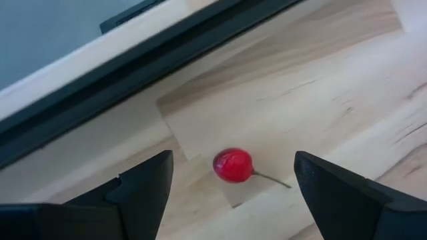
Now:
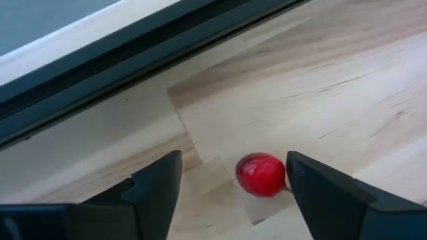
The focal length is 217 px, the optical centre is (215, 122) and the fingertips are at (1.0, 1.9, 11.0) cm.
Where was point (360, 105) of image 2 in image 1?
[316, 104]
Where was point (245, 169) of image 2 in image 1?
[220, 161]
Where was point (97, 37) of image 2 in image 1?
[96, 62]
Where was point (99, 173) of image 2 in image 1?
[104, 172]
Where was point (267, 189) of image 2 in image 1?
[238, 176]
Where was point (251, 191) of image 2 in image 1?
[226, 178]
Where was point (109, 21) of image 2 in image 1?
[104, 49]
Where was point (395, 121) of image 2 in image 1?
[346, 116]
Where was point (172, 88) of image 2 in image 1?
[160, 99]
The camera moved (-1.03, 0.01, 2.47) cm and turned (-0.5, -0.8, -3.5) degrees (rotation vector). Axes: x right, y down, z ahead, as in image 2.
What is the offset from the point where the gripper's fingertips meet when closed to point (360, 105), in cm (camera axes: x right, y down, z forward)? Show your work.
In image 1: (316, 104)
Lens distortion: small
With the camera's turn undone = (316, 104) rotated by (0.5, 0.8, 3.5) degrees = (321, 108)
Shift in x = 321 - 360 = -39 px
Pixels from centre = 321 - 215 = 106 px
Depth = (focal length · move right - pixels from centre · move ahead) / shift = (217 · (-1.03) - 106 · 2.47) / (-39) = (-223.51 - 261.82) / (-39) = -485.33 / (-39) = 12.4 cm
Right of the camera = (x - centre x) · depth / focal length = (360 - 215) · 12.4 / 217 = 8.3 cm
Down from the camera = (y - centre y) · depth / focal length = (105 - 122) · 12.4 / 217 = -1.0 cm
From the fingertips = (right, down, depth) - fingertips = (8.3, -1.0, 12.4) - (1.0, 1.9, 11.0) = (7.3, -2.9, 1.4) cm
Between the fingers? no
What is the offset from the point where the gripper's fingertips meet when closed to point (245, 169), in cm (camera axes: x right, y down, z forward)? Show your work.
In image 1: (220, 161)
Lens distortion: small
With the camera's turn undone = (220, 161) rotated by (0.5, 0.8, 3.5) degrees = (221, 159)
Shift in x = 221 - 245 = -24 px
Pixels from centre = 221 - 215 = 6 px
Depth = (focal length · move right - pixels from centre · move ahead) / shift = (217 · (-1.03) - 6 · 2.47) / (-24) = (-223.51 - 14.82) / (-24) = -238.33 / (-24) = 9.9 cm
Right of the camera = (x - centre x) · depth / focal length = (245 - 215) · 9.9 / 217 = 1.4 cm
Down from the camera = (y - centre y) · depth / focal length = (169 - 122) · 9.9 / 217 = 2.1 cm
From the fingertips = (right, down, depth) - fingertips = (1.4, 2.1, 9.9) - (1.0, 1.9, 11.0) = (0.4, 0.2, -1.1) cm
Between the fingers? yes
